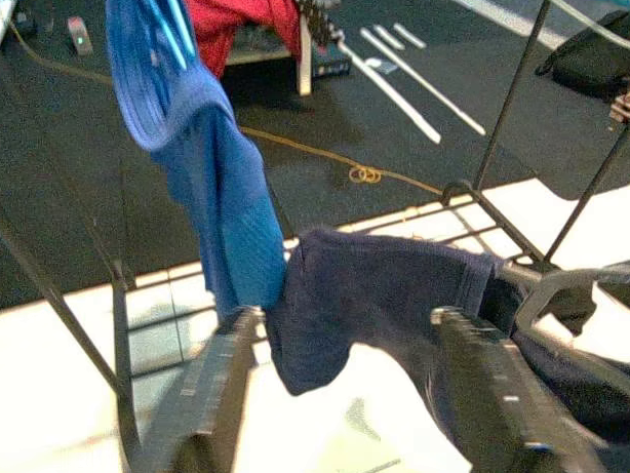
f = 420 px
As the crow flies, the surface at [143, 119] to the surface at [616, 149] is eighty-five centimetres.
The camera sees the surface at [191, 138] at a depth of thirty-one centimetres.
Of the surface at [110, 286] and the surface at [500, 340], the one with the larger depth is the surface at [110, 286].
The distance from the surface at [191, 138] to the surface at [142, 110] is ten centimetres.
